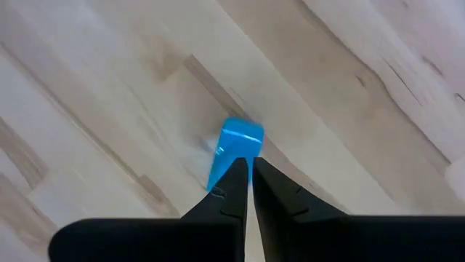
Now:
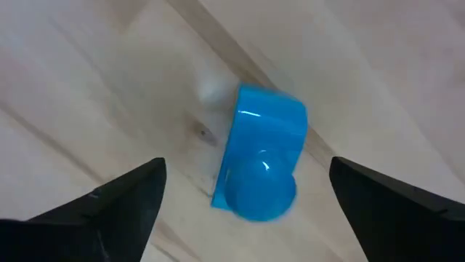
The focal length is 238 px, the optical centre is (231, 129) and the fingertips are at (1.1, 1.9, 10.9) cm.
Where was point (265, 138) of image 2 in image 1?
[238, 146]
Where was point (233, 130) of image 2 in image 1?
[220, 143]
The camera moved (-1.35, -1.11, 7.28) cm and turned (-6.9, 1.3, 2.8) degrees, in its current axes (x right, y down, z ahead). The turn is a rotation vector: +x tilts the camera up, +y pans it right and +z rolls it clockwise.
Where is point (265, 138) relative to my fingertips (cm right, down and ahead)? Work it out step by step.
Same point in image 1: (238, 146)
Lens distortion: small
With the camera's turn undone = (238, 146) rotated by (6.9, -1.3, -2.8) degrees = (233, 117)
Disparity in x = 233 − 265 = -32 px
Pixels from centre = 233 − 231 = 2 px
Depth = (focal length × move right − pixels from centre × move ahead) / disparity = (238 × (-1.35) − 2 × 7.28) / (-32) = (-321.3 − 14.56) / (-32) = -335.86 / (-32) = 10.5 cm
Right of the camera = (x − centre x) × depth / focal length = (265 − 231) × 10.5 / 238 = 1.5 cm
Down from the camera = (y − centre y) × depth / focal length = (138 − 129) × 10.5 / 238 = 0.4 cm
From the fingertips = (right, down, depth) − fingertips = (1.5, 0.4, 10.5) − (1.1, 1.9, 10.9) = (0.4, -1.5, -0.4) cm
Between the fingers? maybe
